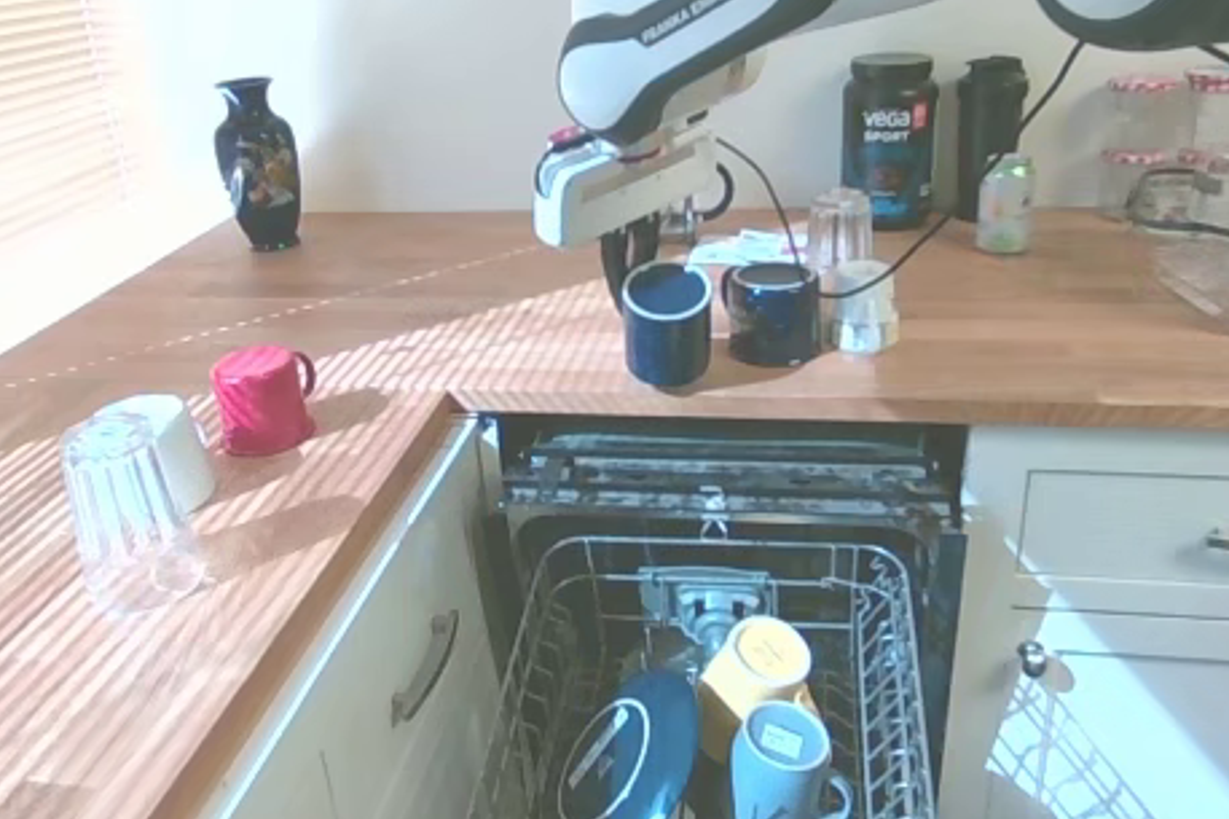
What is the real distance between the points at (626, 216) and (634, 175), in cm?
3.8
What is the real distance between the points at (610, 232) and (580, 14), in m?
0.20
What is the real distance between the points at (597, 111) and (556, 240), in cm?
17.8
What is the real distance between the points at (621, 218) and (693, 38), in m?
0.28
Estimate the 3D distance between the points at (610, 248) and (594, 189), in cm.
8.0
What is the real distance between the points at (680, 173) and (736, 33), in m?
0.32
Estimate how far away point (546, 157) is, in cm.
91.5
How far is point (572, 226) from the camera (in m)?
0.95
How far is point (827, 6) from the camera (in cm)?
66.2
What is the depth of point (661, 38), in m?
0.73
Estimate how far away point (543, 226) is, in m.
0.95
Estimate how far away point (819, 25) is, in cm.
68.3
